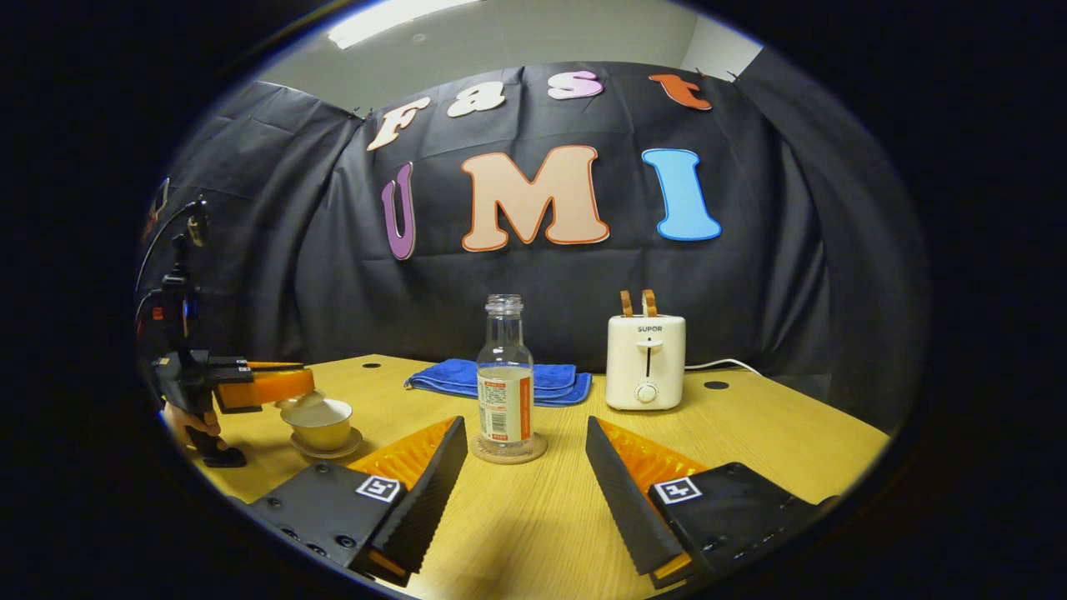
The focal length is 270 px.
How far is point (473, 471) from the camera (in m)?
0.222
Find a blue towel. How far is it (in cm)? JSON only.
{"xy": [450, 377], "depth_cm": 52.0}
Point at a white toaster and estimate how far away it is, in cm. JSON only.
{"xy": [646, 338], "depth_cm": 35.4}
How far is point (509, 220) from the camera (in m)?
0.637
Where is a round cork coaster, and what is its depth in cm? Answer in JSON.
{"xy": [535, 447], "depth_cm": 27.2}
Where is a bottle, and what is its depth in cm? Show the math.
Location: (505, 361)
Endpoints: (477, 374), (532, 374)
Apparent size = 532 − 477 = 55 px
Physical size ≈ 5.5 cm
Depth = focal length × physical size ÷ apparent size = 270 × 5.5 ÷ 55 = 27.0 cm
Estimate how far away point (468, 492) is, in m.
0.182
